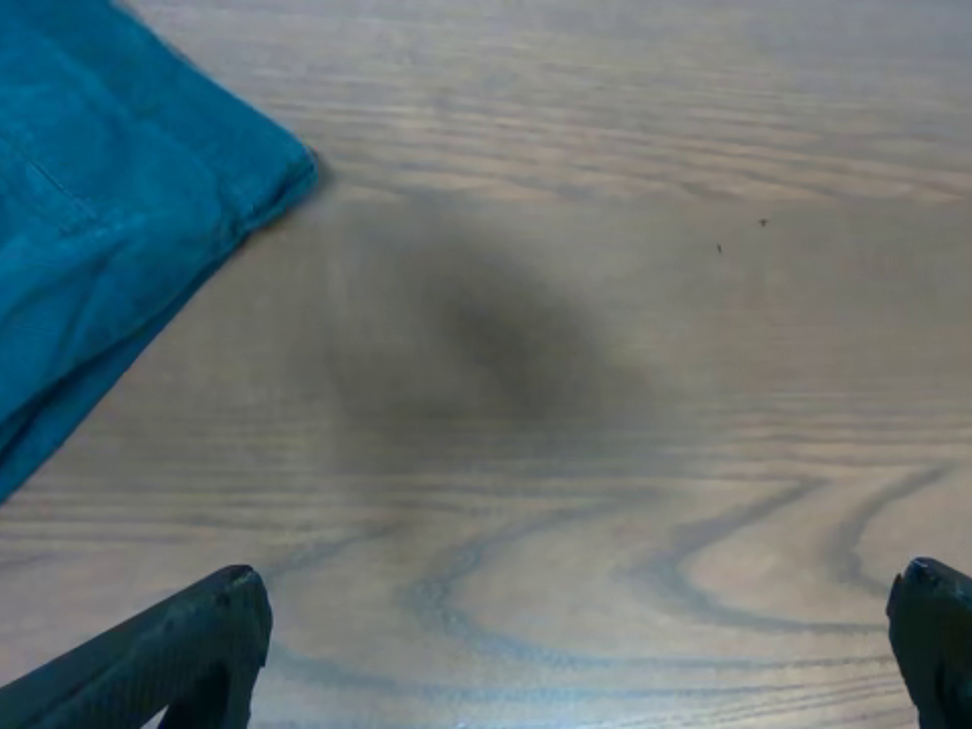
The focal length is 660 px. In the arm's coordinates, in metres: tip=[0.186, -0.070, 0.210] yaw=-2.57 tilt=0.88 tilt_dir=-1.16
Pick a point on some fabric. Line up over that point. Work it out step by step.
Fabric: at (112, 171)
Spot straight below the gripper: (483, 632)
Error right in the picture ≈ -0.179 m
Error up in the picture ≈ 0.183 m
Picture right, in the arm's axes = (cos(yaw), sin(yaw)) = (cos(-2.57), sin(-2.57)) = (-0.841, -0.541)
Picture up, in the arm's axes = (-sin(yaw), cos(yaw)) = (0.541, -0.841)
Move = error right · picture right + error up · picture up = -0.179 · (-0.841, -0.541) + 0.183 · (0.541, -0.841) = (0.250, -0.057) m
Target = tip + move = (0.186, -0.070) + (0.250, -0.057) = (0.436, -0.127) m
Length of the move = √(0.250² + (-0.057)²) = 0.256 m
Already lined up (within 0.02 m)? 0.256 ≥ 0.02, so no
